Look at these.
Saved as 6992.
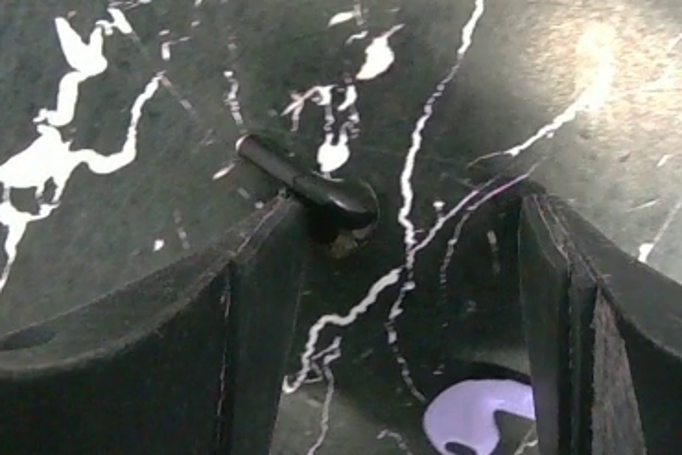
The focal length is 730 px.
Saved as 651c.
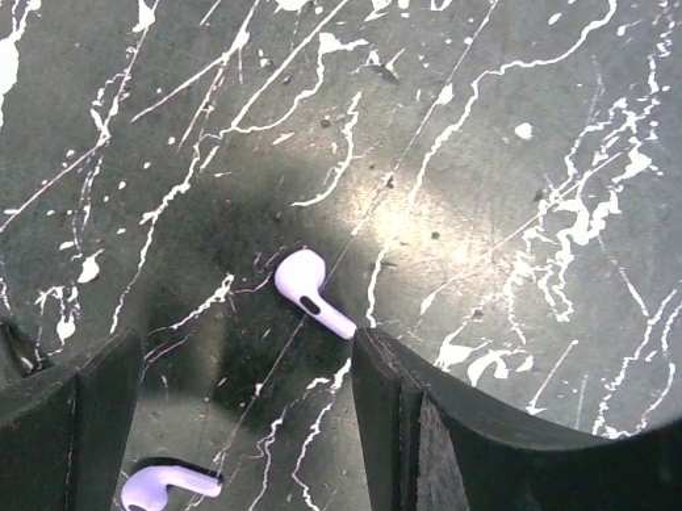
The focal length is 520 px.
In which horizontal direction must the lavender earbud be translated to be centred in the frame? Right.
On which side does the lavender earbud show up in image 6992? Right.
